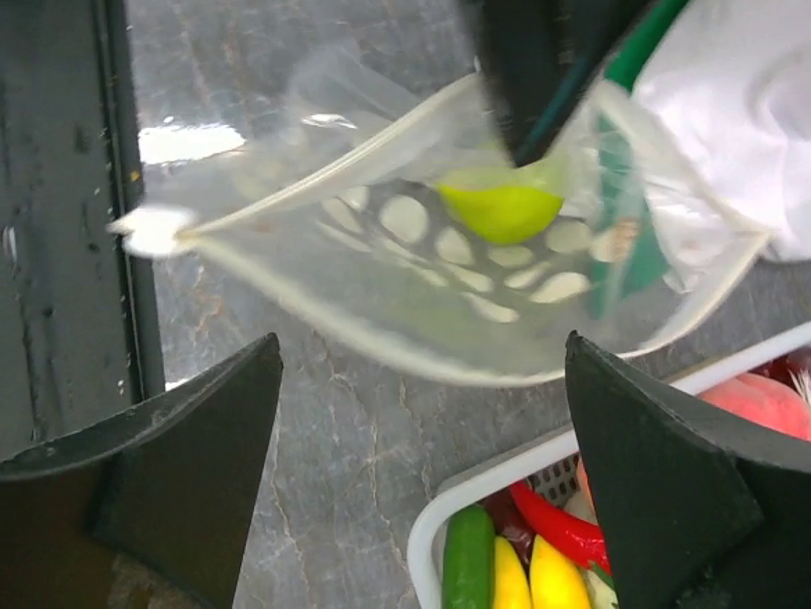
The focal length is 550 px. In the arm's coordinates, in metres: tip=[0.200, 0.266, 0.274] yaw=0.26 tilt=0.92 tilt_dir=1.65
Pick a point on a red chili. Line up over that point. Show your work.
Red chili: at (560, 523)
Where the gripper would land: (342, 318)
Gap right in the image ≈ 0.120 m
Gap up in the image ≈ -0.121 m
Image right, in the arm's axes = (cos(yaw), sin(yaw)) = (cos(0.26), sin(0.26)) = (0.966, 0.257)
Image up, in the arm's axes = (-sin(yaw), cos(yaw)) = (-0.257, 0.966)
Move = gap right × image right + gap up × image up = 0.120 × (0.966, 0.257) + (-0.121) × (-0.257, 0.966) = (0.147, -0.086) m
Target = tip + move = (0.200, 0.266) + (0.147, -0.086) = (0.347, 0.180) m
Distance to move = √(0.147² + (-0.086)²) = 0.170 m
Lined up to begin with (within 0.02 m)? 0.170 ≥ 0.02, so no
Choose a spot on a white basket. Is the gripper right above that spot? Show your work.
White basket: at (543, 459)
Where the gripper would land: (342, 318)
Gap right in the image ≈ 0.111 m
Gap up in the image ≈ -0.082 m
Image right, in the arm's axes = (cos(yaw), sin(yaw)) = (cos(0.26), sin(0.26)) = (0.966, 0.257)
Image up, in the arm's axes = (-sin(yaw), cos(yaw)) = (-0.257, 0.966)
Move = gap right × image right + gap up × image up = 0.111 × (0.966, 0.257) + (-0.082) × (-0.257, 0.966) = (0.128, -0.051) m
Target = tip + move = (0.200, 0.266) + (0.128, -0.051) = (0.328, 0.215) m
Distance to move = √(0.128² + (-0.051)²) = 0.138 m
Lined up (within 0.02 m)? 0.138 ≥ 0.02, so no
